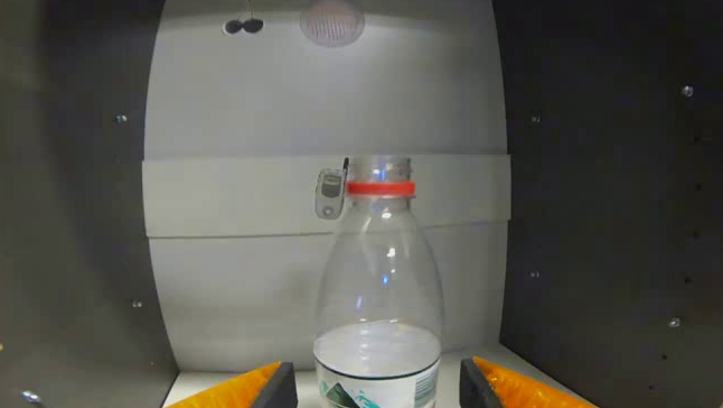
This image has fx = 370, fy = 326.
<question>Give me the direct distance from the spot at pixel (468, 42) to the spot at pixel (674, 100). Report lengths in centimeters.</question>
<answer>The distance is about 23.7 centimeters.</answer>
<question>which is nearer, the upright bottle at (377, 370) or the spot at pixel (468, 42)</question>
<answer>The upright bottle at (377, 370), by the look of it.</answer>
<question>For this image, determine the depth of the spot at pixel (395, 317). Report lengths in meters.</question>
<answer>It's about 0.150 meters away.</answer>
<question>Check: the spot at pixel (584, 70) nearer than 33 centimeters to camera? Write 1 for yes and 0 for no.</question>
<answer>1</answer>
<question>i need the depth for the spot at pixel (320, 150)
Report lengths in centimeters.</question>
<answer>Close to 31.3 centimeters.</answer>
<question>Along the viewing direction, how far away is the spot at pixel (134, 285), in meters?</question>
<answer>It's about 0.249 meters away.</answer>
